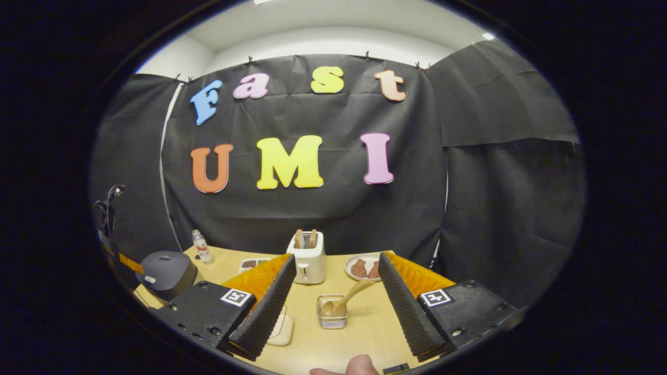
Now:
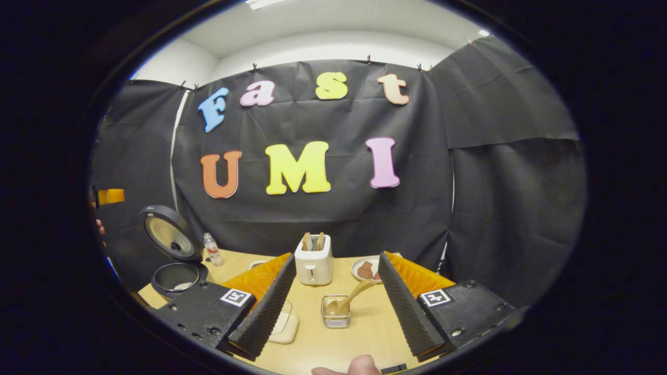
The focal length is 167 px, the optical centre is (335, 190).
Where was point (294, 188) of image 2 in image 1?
[285, 183]
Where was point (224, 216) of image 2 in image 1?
[213, 211]
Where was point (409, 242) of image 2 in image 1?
[402, 240]
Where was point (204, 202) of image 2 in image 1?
[193, 197]
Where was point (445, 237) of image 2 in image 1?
[438, 235]
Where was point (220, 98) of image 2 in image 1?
[213, 90]
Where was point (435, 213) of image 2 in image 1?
[428, 210]
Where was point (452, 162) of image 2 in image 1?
[446, 160]
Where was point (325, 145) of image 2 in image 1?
[318, 139]
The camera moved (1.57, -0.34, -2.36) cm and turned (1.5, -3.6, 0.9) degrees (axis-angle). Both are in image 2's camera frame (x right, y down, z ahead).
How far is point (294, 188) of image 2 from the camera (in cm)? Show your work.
In image 1: (285, 183)
Lens distortion: small
Corrected for the turn = (285, 183) rotated by (-1.5, 3.6, -0.9) degrees = (296, 188)
Disparity in x = 296 - 294 = 2 px, too small to triangulate
Estimated depth: about 89.3 cm
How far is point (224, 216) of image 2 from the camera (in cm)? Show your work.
In image 1: (213, 211)
Lens distortion: too large to triangulate
Estimated depth: about 84.1 cm
